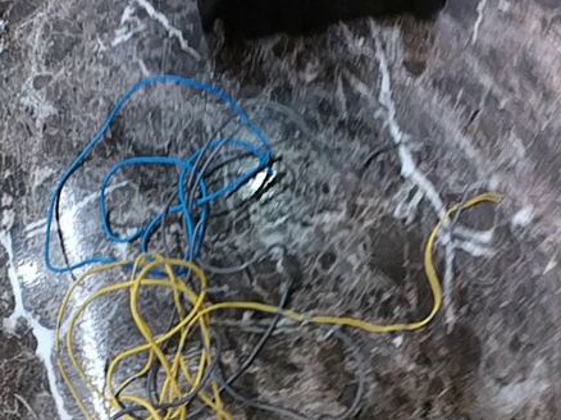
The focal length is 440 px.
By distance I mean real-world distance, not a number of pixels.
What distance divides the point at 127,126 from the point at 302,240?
0.423 feet

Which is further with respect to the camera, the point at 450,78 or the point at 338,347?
the point at 450,78

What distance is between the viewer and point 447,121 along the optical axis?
24.5cm

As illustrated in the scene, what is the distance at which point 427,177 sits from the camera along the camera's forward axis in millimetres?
229

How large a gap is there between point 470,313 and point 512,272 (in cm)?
3.4

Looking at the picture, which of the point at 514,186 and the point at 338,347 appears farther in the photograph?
the point at 514,186

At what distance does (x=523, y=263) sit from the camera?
0.206 meters

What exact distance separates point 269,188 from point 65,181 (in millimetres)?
123

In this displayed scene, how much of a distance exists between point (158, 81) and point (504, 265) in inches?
9.11

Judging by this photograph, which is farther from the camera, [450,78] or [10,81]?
[10,81]

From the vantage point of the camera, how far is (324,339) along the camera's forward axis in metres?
0.197

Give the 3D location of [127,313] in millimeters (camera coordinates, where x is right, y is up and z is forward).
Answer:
(-77, -51, 206)

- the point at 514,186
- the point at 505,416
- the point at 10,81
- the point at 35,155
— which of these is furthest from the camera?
the point at 10,81

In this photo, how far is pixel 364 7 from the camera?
268mm

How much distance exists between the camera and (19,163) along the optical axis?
25.0 centimetres

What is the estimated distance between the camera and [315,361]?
19.3 centimetres

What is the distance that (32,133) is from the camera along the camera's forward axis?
10.19 inches

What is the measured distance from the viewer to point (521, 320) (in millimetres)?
194

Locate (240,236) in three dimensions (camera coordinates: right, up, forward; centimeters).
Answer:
(-2.0, -1.3, 22.0)

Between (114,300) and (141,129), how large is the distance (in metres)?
0.103

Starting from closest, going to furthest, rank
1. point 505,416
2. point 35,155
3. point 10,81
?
point 505,416, point 35,155, point 10,81

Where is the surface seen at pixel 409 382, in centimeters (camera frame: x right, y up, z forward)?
(6.0, -7.9, 18.6)

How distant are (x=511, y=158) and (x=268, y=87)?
0.494 ft
